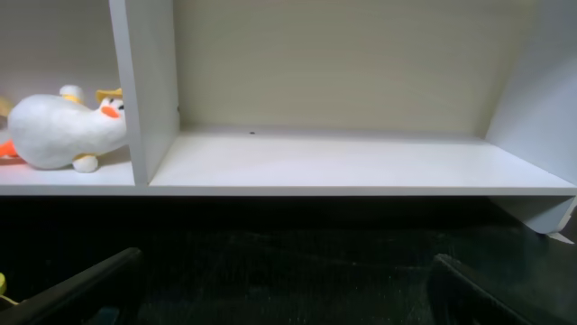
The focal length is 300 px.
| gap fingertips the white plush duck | 30.0 centimeters |
